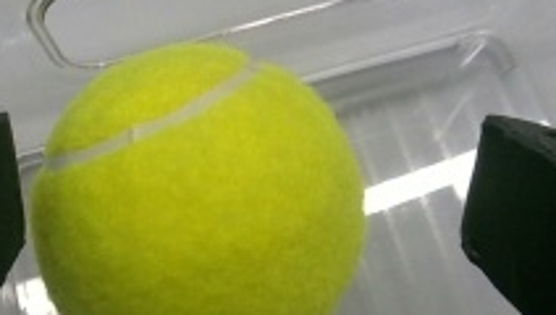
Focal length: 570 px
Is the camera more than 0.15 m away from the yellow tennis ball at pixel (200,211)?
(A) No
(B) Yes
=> (A)
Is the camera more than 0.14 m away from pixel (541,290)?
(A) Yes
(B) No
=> (B)
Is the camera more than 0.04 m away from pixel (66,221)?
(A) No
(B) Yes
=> (B)
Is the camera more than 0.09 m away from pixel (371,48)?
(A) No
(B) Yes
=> (B)
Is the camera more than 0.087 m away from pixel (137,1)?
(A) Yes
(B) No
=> (A)
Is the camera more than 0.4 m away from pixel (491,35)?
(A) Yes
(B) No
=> (B)
